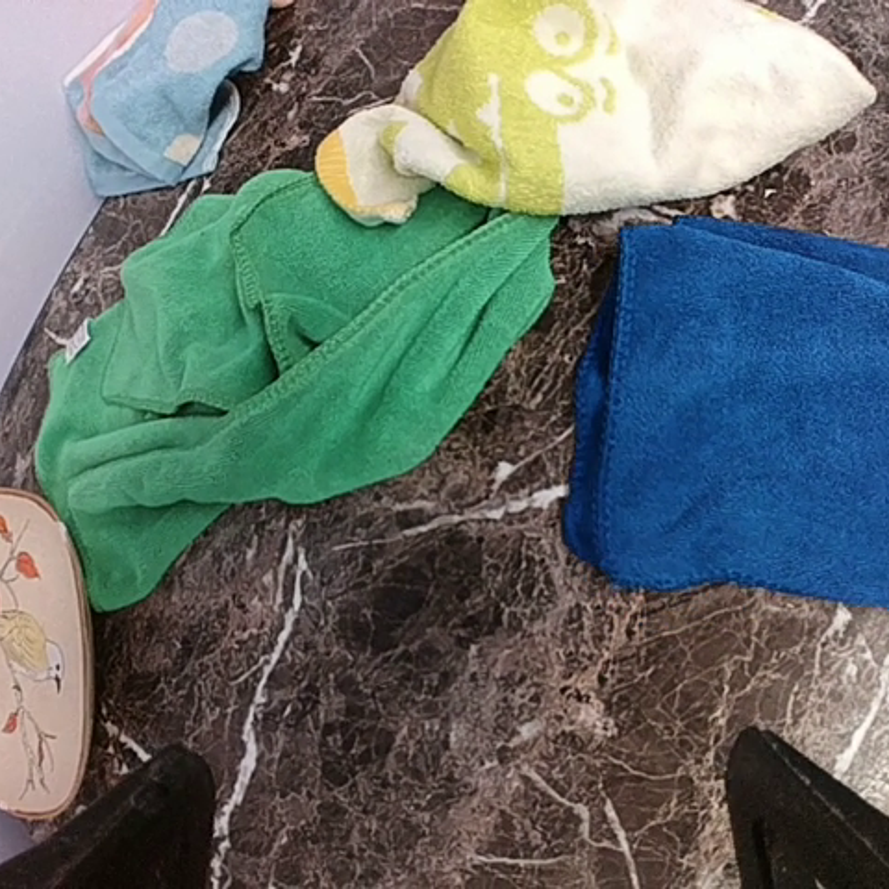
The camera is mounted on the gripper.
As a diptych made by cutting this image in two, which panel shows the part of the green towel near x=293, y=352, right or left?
Left.
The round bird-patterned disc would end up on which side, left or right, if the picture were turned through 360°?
Left.
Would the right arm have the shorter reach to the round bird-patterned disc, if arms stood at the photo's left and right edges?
No.
